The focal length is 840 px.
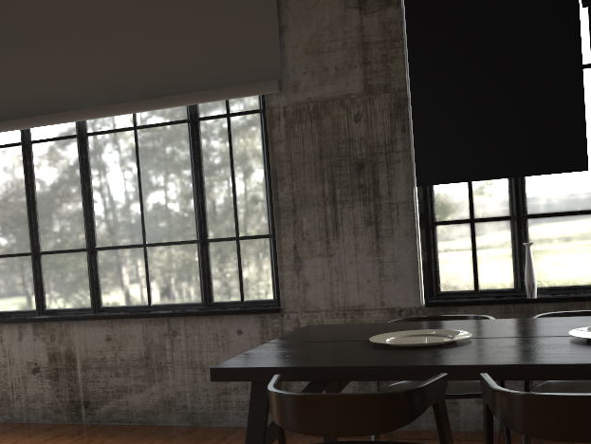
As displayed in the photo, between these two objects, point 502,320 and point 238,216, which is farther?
point 238,216

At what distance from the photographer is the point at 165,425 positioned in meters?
7.24

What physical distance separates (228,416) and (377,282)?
1.74m

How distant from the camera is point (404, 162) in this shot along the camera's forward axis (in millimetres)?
6570

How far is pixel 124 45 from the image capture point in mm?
7252

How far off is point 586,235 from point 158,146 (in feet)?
11.6

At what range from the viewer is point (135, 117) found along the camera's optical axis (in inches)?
291

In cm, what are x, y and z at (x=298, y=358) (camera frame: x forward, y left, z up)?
(414, -1, -67)

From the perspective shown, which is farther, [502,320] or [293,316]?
[293,316]

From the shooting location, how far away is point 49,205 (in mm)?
7675

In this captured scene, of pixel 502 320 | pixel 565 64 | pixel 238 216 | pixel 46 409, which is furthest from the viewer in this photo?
pixel 46 409

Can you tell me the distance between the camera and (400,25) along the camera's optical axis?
6.57 m

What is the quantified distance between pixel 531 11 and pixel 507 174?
1.16 metres

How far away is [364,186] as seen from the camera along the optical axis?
263 inches

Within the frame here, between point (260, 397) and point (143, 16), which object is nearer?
point (260, 397)

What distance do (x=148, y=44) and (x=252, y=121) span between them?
3.71ft

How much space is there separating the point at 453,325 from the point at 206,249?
9.16ft

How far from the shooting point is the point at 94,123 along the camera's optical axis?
7.52 metres

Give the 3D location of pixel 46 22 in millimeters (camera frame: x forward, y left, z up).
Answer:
(7496, 2233, 1788)

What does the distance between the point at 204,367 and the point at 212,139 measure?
76.6 inches

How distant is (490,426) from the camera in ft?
11.2

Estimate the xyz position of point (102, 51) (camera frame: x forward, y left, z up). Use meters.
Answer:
(7.32, 1.68, 1.48)

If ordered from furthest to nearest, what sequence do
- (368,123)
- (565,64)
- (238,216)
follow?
(238,216) → (368,123) → (565,64)
